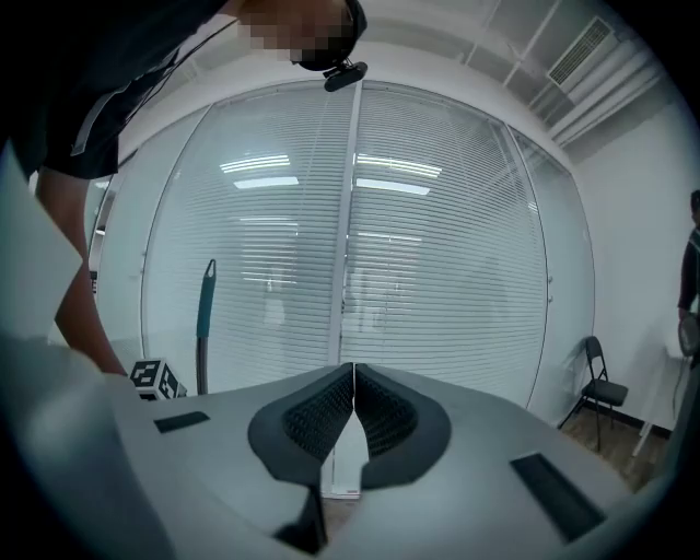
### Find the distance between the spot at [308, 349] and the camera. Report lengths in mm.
513

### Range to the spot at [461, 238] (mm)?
557

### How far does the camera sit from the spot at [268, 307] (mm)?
518

